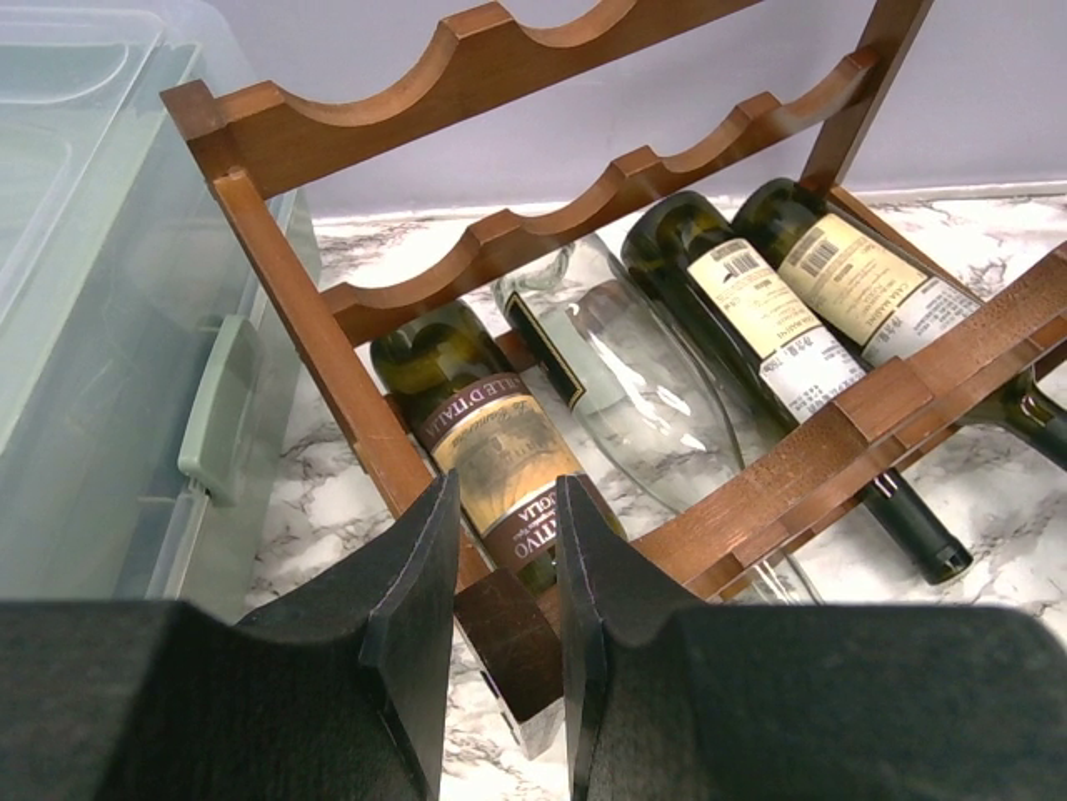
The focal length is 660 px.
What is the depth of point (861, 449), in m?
0.164
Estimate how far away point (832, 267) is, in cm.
44.1
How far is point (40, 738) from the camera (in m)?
0.029
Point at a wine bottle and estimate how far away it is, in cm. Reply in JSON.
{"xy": [636, 391], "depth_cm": 39.2}
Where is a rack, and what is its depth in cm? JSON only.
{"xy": [260, 141], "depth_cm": 23.0}
